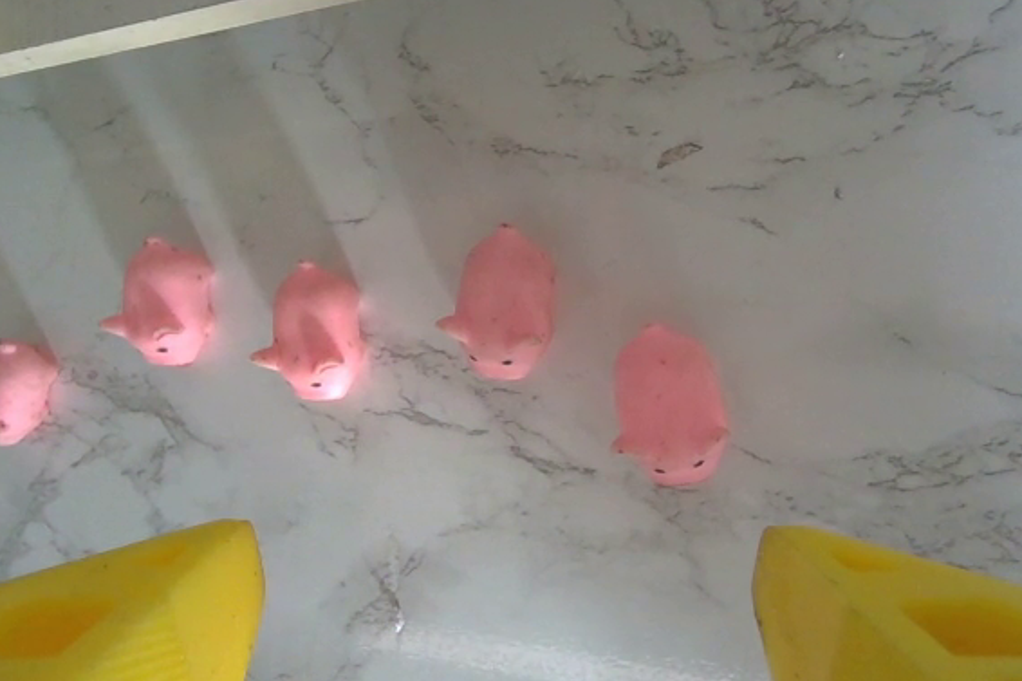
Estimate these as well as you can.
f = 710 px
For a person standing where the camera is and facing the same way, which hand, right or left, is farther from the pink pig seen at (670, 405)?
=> Left
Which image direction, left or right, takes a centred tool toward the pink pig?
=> Right
